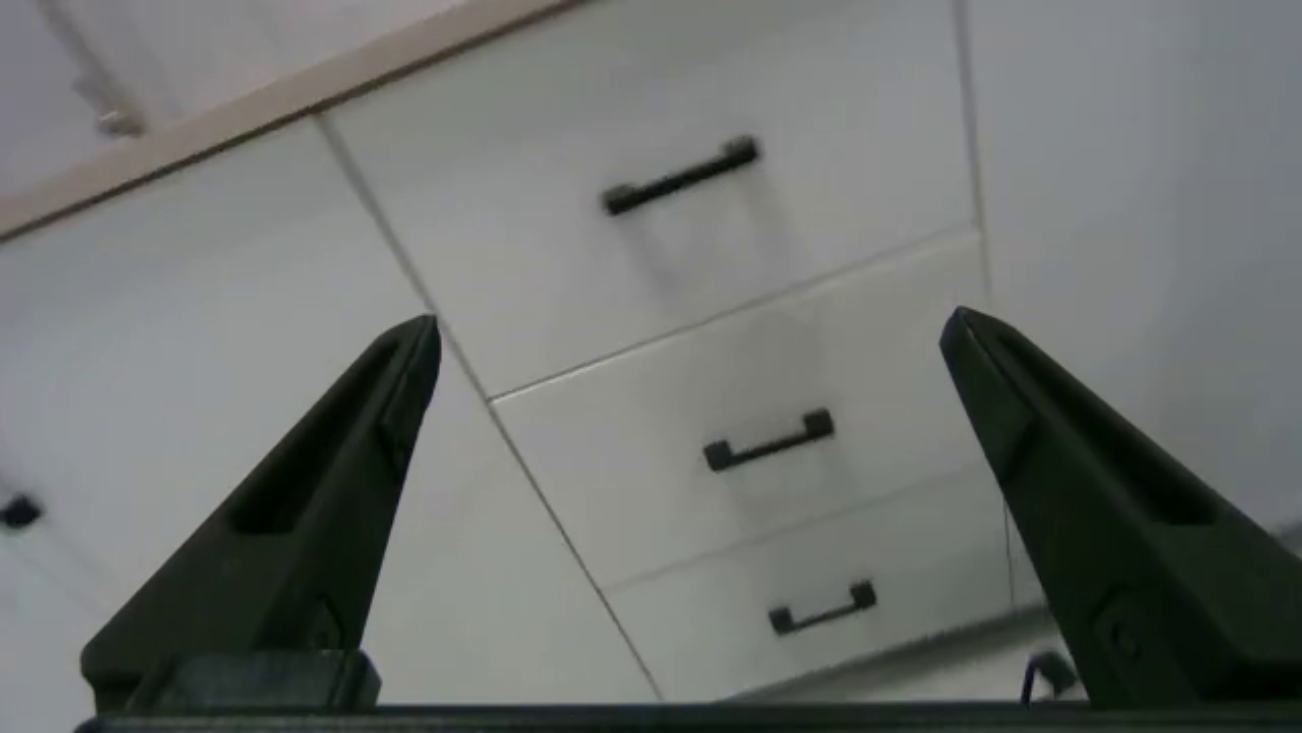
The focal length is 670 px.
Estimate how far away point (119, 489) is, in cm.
48.5
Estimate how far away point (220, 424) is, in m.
0.467
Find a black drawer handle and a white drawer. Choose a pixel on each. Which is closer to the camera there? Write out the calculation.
Black drawer handle: at (625, 196), depth ≈ 40.7 cm
White drawer: at (920, 542), depth ≈ 59.5 cm
Depths: 40.7 < 59.5
Closer: black drawer handle
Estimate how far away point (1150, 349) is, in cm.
52.3
